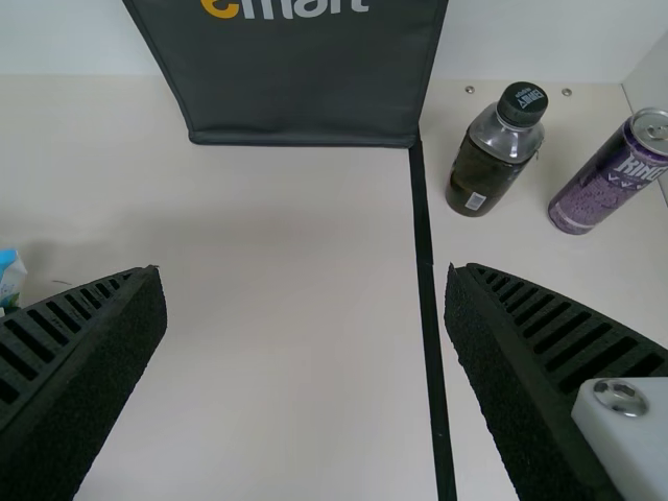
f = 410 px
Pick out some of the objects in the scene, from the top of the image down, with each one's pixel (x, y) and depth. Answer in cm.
- dark gray emart bag: [288, 72]; 44.3 cm
- dark plastic bottle: [498, 145]; 38.9 cm
- purple beverage can: [636, 156]; 36.6 cm

